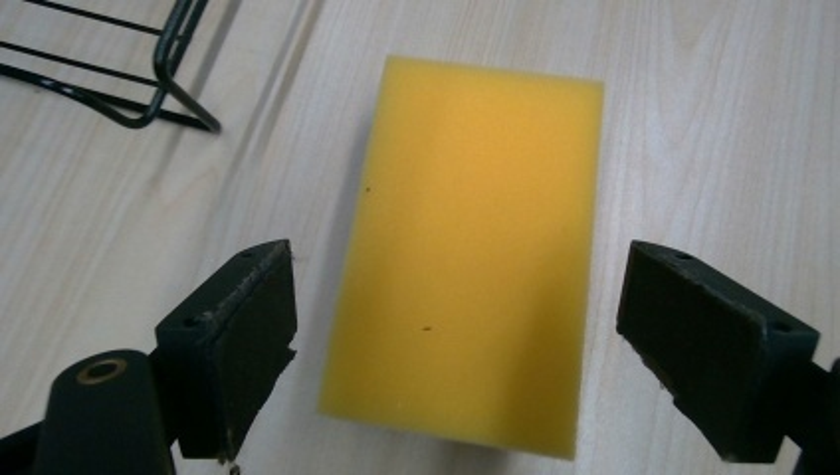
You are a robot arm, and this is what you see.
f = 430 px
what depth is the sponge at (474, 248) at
120 mm

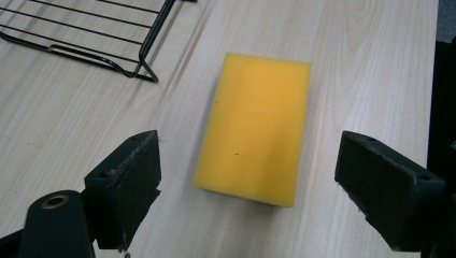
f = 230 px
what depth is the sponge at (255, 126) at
165 mm

